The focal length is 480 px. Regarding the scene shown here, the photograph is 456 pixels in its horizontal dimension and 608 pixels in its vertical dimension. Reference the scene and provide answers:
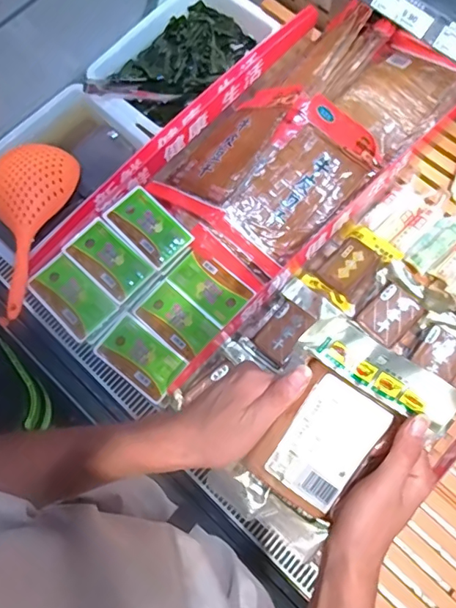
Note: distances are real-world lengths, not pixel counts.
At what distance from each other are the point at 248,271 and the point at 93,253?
0.27 m

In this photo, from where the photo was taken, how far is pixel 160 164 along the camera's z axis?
0.87 m

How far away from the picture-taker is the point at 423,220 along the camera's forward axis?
0.90m

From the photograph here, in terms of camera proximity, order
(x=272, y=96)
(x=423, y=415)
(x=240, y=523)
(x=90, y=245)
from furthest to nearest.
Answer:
(x=272, y=96) → (x=90, y=245) → (x=240, y=523) → (x=423, y=415)

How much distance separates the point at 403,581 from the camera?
2.581 ft

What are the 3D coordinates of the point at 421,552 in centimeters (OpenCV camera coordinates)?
(31.8, 40.8, 79.0)

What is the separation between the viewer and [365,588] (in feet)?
1.17

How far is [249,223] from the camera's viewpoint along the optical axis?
837mm

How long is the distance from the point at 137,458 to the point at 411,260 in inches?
25.59

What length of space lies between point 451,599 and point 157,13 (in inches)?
47.25

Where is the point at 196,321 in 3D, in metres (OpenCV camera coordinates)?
(-0.053, 0.029, 0.818)

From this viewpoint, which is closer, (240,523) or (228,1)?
(240,523)

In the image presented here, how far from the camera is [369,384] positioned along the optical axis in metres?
0.38

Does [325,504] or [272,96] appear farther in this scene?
[272,96]

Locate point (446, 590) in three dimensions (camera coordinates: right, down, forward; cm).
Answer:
(35.0, 45.9, 77.4)

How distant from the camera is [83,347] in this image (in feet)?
2.68

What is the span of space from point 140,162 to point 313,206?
31.3 cm

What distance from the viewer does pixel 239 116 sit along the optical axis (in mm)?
925

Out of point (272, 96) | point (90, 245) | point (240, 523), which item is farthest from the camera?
point (272, 96)

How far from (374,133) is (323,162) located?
125 millimetres

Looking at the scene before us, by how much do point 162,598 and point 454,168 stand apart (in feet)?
3.08

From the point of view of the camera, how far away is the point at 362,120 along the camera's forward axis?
88.5cm

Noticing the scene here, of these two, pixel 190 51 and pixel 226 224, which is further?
pixel 190 51
